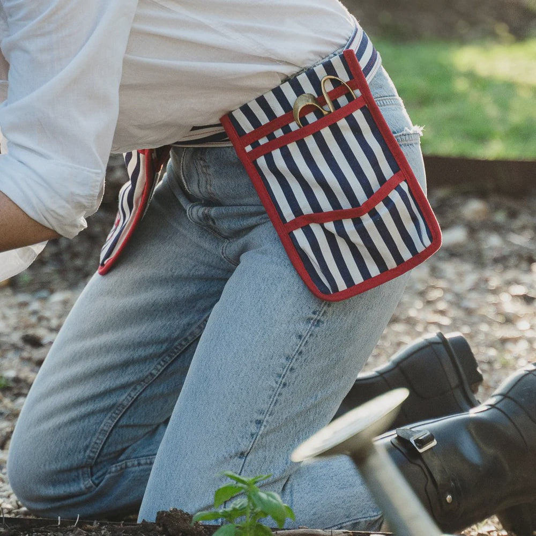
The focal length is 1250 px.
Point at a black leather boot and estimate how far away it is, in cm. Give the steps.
Pixel: (424, 379)
Endpoints: (342, 400), (477, 366)
Size in the image = sqrt((477 - 342)**2 + (400 - 366)**2) = 139 px
True size ~ 16.8 cm
Distance from the camera = focal length * true size / size in the image = 1250 * 16.8 / 139 = 151.1 cm
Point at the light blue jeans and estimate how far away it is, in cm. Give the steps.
Pixel: (200, 362)
Endpoints: (65, 516), (409, 124)
Size in the image = sqrt((409 - 65)**2 + (516 - 124)**2) = 522 px
True size ~ 54.6 cm
Distance from the camera = focal length * true size / size in the image = 1250 * 54.6 / 522 = 130.7 cm
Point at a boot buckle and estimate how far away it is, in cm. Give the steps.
Pixel: (417, 439)
Endpoints: (396, 431), (435, 445)
Size in the image = sqrt((435 - 396)**2 + (445 - 431)**2) = 41 px
True size ~ 4.3 cm
Distance from the camera = focal length * true size / size in the image = 1250 * 4.3 / 41 = 131.1 cm
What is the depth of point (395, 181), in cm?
123.4
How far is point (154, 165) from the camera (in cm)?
138.9
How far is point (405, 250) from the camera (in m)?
1.240
